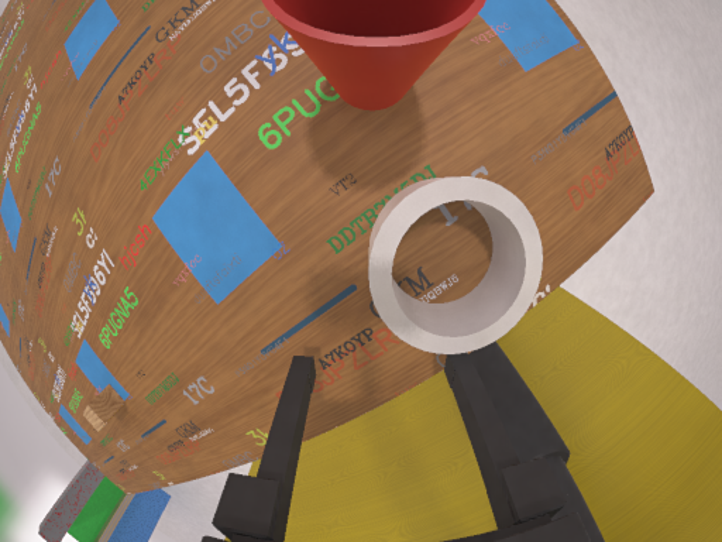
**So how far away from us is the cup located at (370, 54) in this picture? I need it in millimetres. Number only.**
65

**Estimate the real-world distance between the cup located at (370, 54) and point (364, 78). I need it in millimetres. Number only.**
28

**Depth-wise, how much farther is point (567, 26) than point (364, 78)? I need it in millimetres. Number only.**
38

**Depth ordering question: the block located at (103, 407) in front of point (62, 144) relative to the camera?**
Nope

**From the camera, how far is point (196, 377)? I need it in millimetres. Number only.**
231

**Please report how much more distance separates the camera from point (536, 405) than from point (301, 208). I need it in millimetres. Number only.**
128

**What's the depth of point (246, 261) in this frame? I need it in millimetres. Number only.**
196

